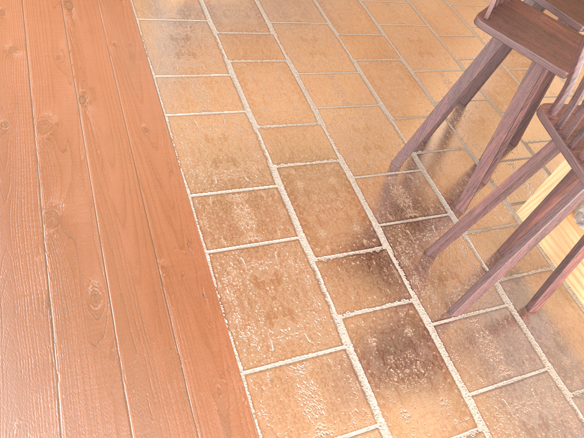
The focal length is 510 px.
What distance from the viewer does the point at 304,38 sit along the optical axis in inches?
126

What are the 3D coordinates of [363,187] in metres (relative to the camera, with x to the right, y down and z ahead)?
(0.35, -0.16, 2.49)

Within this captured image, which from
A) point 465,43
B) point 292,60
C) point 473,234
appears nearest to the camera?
point 473,234

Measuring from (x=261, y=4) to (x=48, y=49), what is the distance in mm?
1400

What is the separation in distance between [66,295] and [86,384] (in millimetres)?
340

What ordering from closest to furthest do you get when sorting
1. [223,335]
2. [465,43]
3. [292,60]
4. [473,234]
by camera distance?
[223,335]
[473,234]
[292,60]
[465,43]

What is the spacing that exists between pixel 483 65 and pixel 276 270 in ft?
4.02

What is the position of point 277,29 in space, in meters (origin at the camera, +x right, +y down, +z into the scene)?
(-0.09, -1.19, 3.18)

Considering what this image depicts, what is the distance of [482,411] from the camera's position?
1.90 meters

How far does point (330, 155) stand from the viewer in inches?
101

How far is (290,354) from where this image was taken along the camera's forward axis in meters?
1.86

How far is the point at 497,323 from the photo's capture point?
7.11 feet

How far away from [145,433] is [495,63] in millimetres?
2580

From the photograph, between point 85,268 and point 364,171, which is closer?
point 85,268

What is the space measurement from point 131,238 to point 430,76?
7.32 feet

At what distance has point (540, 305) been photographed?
2.21m

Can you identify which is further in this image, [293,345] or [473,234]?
[473,234]

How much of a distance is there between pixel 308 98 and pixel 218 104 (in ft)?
1.71

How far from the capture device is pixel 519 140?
2.99 meters

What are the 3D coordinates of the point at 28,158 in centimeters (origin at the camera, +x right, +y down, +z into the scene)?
(-110, -25, 212)

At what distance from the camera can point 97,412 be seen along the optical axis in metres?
1.58

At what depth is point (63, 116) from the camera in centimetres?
231
